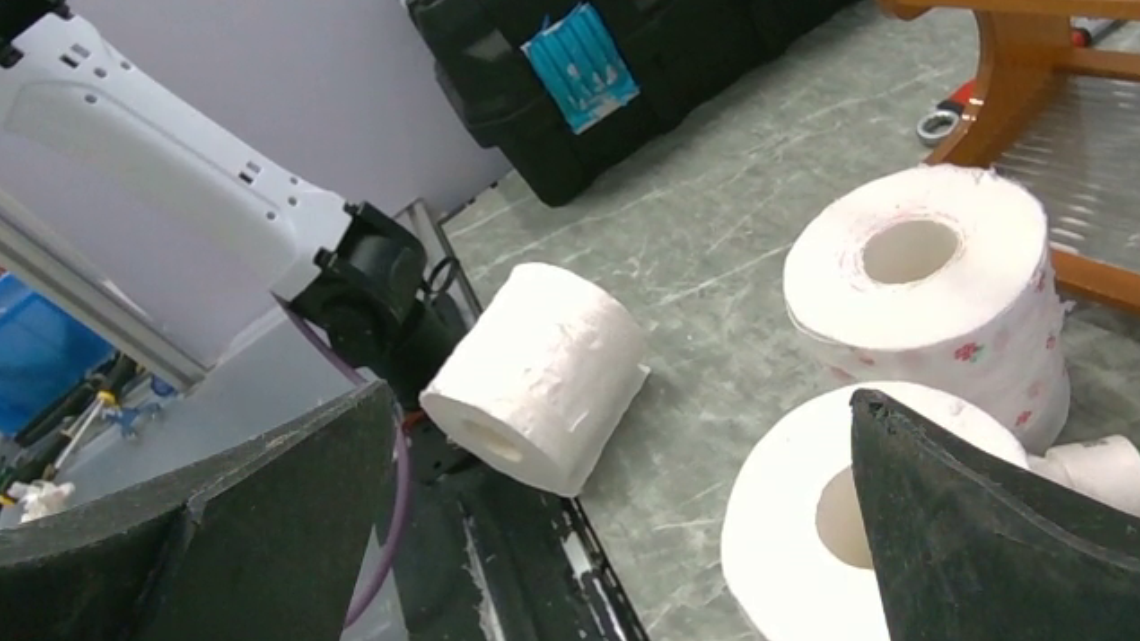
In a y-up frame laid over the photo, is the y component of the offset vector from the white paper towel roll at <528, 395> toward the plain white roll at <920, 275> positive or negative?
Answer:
positive
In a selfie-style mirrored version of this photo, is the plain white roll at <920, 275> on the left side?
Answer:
yes
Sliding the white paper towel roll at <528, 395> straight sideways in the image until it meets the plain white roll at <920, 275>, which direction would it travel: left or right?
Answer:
right
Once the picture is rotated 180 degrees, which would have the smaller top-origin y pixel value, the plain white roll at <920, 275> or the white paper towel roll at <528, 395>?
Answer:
the white paper towel roll
